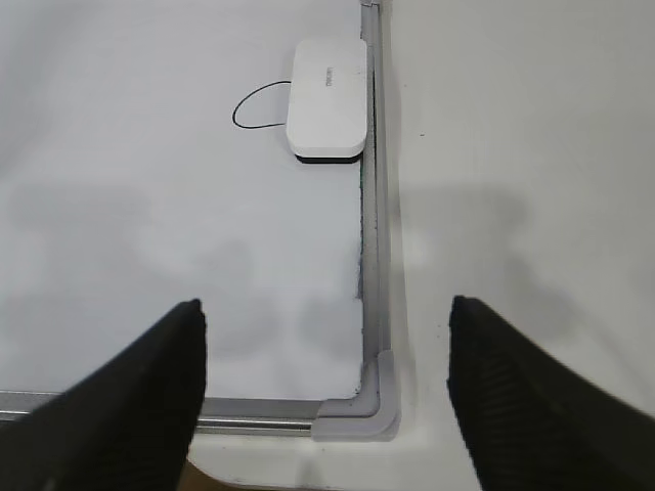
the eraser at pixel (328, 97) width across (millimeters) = 62
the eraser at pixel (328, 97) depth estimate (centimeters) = 39.6
